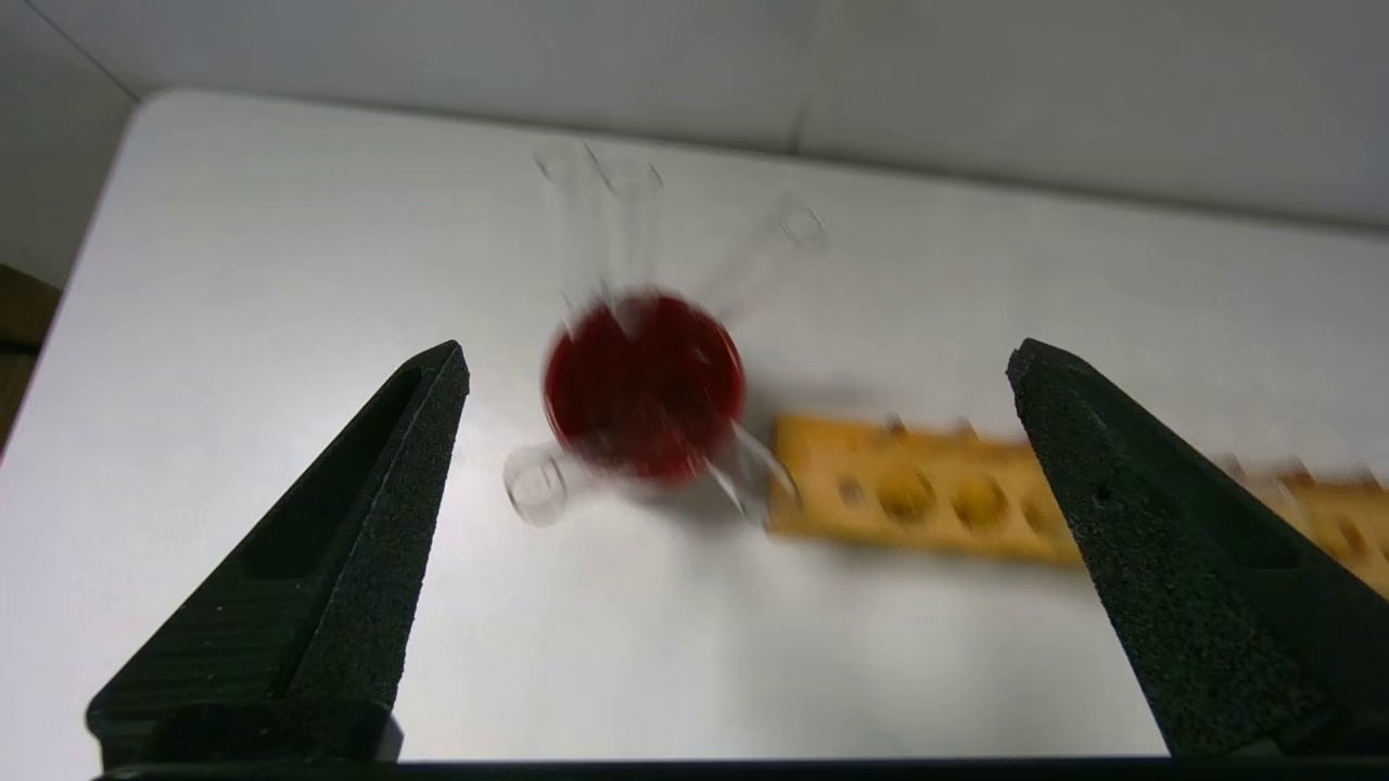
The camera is 0.367 m above the tabletop.
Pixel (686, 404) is 0.064 m above the tabletop.
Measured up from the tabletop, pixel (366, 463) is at 0.279 m.
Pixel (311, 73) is 0.027 m above the tabletop.
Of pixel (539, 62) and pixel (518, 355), pixel (539, 62) is higher.
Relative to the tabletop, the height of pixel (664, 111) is 0.026 m.
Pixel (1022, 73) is 0.090 m above the tabletop.
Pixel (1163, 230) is 0.000 m above the tabletop.
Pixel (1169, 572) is 0.284 m above the tabletop.
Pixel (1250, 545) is 0.291 m above the tabletop.
